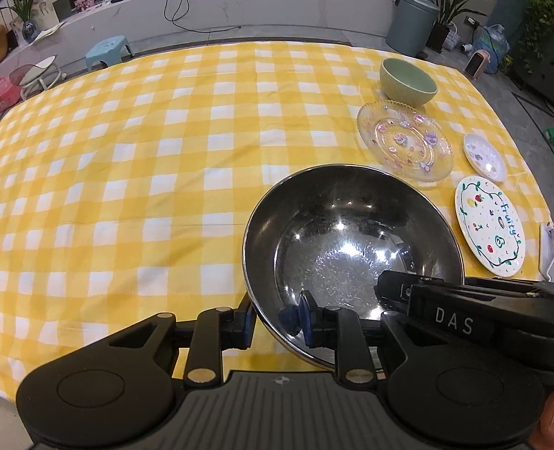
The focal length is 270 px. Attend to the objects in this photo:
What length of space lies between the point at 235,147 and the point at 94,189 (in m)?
0.182

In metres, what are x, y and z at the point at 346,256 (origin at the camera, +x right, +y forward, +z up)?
(0.047, 0.179, -0.021)

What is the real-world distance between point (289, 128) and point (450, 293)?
0.280 m

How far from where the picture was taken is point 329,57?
41.7cm

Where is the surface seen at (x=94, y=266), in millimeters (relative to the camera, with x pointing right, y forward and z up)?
(-188, 228, -41)

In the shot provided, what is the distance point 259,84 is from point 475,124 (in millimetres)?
401

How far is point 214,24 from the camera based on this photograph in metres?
1.218

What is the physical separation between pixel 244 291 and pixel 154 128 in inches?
9.51

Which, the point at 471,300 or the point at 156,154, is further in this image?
the point at 156,154

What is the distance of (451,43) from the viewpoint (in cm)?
139.7

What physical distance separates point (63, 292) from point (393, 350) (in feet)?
0.985

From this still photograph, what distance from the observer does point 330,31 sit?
51.09 inches

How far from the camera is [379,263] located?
0.580ft

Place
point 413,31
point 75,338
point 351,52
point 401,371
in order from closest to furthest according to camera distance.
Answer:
point 401,371 < point 75,338 < point 351,52 < point 413,31

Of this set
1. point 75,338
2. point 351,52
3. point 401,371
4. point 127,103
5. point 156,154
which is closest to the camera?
point 401,371

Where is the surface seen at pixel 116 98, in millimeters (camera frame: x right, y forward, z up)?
(-258, 342, 205)

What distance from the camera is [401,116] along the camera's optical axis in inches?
13.57

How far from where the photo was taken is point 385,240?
0.179m

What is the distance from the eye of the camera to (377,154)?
30.9 cm

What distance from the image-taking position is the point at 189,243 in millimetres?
247

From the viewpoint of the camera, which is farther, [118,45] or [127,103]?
[118,45]

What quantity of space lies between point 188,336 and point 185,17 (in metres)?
1.686

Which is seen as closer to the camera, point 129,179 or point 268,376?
point 268,376
